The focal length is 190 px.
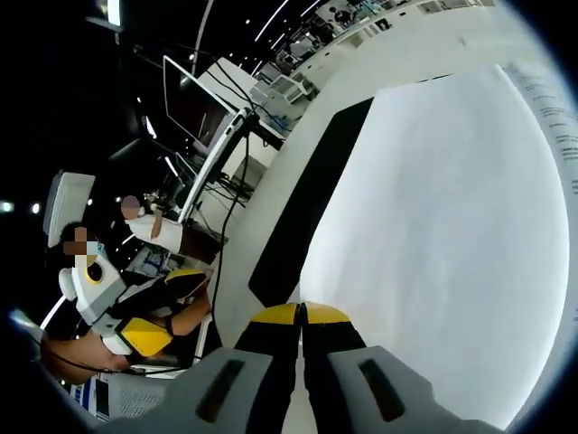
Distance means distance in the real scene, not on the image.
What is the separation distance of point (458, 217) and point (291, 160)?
1.020ft

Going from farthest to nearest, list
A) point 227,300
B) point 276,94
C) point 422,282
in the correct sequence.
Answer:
point 276,94
point 227,300
point 422,282

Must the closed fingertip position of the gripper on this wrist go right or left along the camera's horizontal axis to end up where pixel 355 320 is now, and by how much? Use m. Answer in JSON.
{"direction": "right", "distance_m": 0.034}

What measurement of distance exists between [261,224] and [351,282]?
205 mm

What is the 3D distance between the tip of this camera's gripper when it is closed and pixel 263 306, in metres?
0.085

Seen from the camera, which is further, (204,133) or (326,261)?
(204,133)

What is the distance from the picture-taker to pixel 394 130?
164 mm

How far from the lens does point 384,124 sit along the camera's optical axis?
182mm

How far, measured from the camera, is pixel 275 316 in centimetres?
8.7

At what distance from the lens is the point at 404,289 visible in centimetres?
9.2

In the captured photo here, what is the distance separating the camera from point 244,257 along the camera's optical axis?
0.968 ft

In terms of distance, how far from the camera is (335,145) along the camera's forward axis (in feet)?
0.810

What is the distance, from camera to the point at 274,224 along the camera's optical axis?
269 millimetres

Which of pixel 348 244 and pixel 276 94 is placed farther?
pixel 276 94

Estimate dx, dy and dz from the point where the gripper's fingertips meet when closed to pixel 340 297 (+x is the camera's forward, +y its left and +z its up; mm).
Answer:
(2, -27, 7)

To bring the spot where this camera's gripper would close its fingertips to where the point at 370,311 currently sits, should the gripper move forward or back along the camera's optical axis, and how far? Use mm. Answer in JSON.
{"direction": "back", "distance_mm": 23}

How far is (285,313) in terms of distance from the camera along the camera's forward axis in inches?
3.65

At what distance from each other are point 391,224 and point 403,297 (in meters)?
0.052

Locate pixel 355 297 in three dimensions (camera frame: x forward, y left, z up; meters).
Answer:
(0.116, -0.039, -0.051)

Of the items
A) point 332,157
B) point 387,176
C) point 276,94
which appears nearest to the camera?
point 387,176

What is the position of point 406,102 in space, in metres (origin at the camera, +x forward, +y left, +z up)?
(0.165, -0.130, 0.140)

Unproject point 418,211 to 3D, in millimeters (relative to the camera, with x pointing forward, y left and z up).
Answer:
(108, -81, 7)

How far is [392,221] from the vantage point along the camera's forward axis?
4.85 inches

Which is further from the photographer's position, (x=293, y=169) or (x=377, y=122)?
(x=293, y=169)

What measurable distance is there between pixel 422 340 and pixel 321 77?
9.284 feet

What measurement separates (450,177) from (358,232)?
8.3cm

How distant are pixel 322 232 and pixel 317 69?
2713 mm
